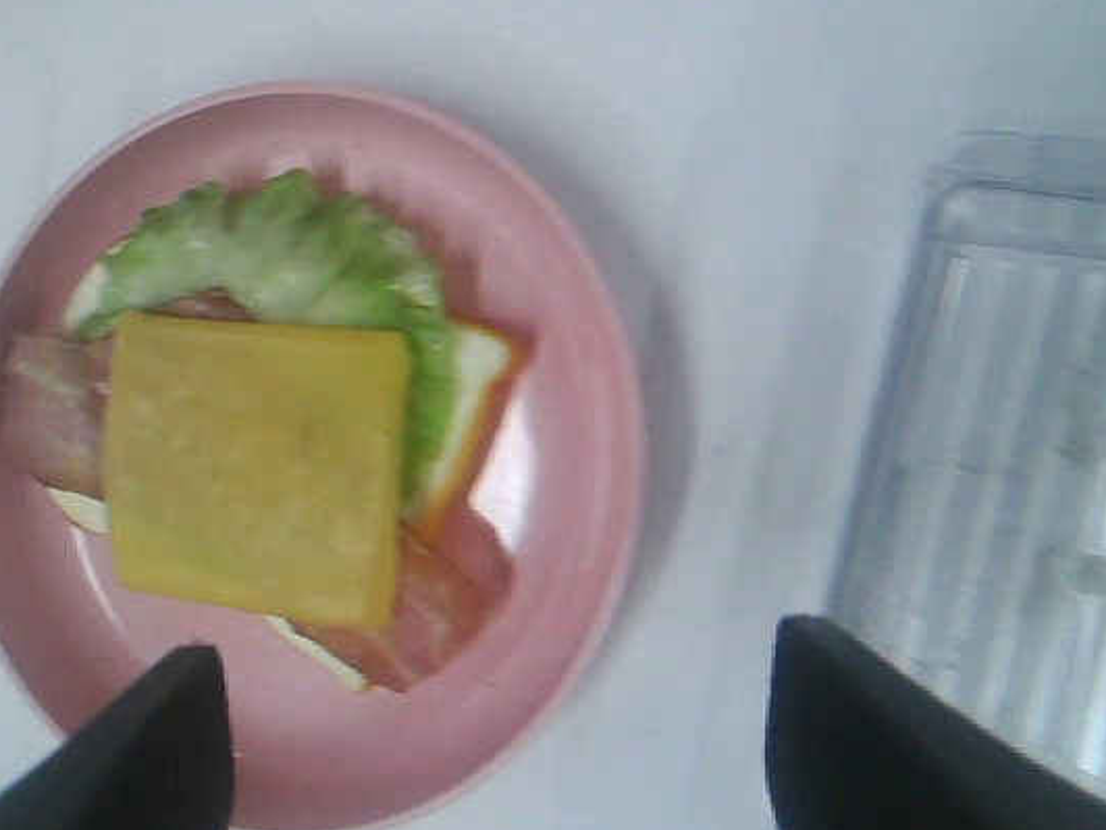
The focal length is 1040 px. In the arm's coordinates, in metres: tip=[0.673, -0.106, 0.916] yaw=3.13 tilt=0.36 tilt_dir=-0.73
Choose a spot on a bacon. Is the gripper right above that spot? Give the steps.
Bacon: pixel (439, 604)
Spot straight below the gripper: (623, 487)
Error right in the image ≈ -0.048 m
Error up in the image ≈ -0.033 m
Image right, in the arm's axes = (cos(yaw), sin(yaw)) = (cos(3.13), sin(3.13)) = (-1.000, 0.012)
Image up, in the arm's axes = (-sin(yaw), cos(yaw)) = (-0.012, -1.000)
Move = error right * image right + error up * image up = -0.048 * (-1.000, 0.012) + (-0.033) * (-0.012, -1.000) = (0.048, 0.032) m
Goal = tip + move = (0.673, -0.106) + (0.048, 0.032) = (0.721, -0.074) m
Distance to move = sqrt(0.048^2 + 0.032^2) = 0.058 m
Lined up (within 0.02 m)? 0.058 >= 0.02, so no
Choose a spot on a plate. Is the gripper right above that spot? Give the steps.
Plate: pixel (337, 760)
Spot straight below the gripper: (623, 487)
Error right in the image ≈ -0.082 m
Error up in the image ≈ -0.087 m
Image right, in the arm's axes = (cos(yaw), sin(yaw)) = (cos(3.13), sin(3.13)) = (-1.000, 0.012)
Image up, in the arm's axes = (-sin(yaw), cos(yaw)) = (-0.012, -1.000)
Move = error right * image right + error up * image up = -0.082 * (-1.000, 0.012) + (-0.087) * (-0.012, -1.000) = (0.083, 0.086) m
Goal = tip + move = (0.673, -0.106) + (0.083, 0.086) = (0.756, -0.020) m
Distance to move = sqrt(0.083^2 + 0.086^2) = 0.120 m
Lined up (within 0.02 m)? 0.120 >= 0.02, so no
